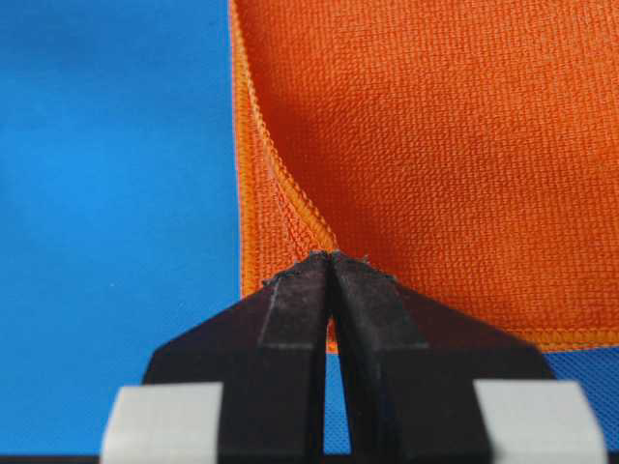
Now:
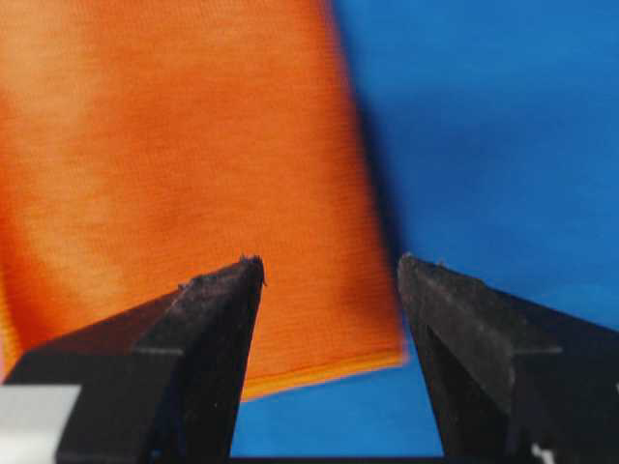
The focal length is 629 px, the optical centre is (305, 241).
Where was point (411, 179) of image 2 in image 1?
out of view
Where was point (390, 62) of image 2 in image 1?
out of view
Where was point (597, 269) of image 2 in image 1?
out of view
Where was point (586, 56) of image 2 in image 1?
out of view
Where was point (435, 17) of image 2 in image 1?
out of view
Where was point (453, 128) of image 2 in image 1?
out of view
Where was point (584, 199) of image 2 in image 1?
out of view
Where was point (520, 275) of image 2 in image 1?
out of view
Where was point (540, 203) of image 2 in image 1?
out of view
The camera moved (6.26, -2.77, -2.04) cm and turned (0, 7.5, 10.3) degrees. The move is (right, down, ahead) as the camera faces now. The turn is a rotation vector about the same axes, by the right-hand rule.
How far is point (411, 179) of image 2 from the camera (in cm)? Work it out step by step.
Same point in image 1: out of view, so can't triangulate
Estimated depth ≈ 21.8 cm
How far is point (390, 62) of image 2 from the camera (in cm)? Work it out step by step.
Same point in image 1: out of view, so can't triangulate
Estimated depth ≈ 22.0 cm
